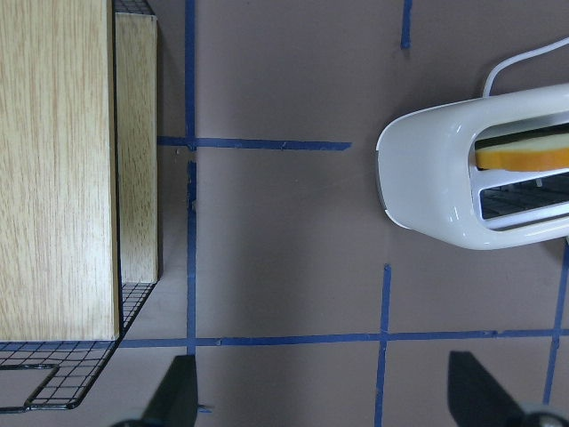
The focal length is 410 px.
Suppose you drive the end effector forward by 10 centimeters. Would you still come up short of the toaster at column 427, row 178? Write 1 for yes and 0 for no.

1

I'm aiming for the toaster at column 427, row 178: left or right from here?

right

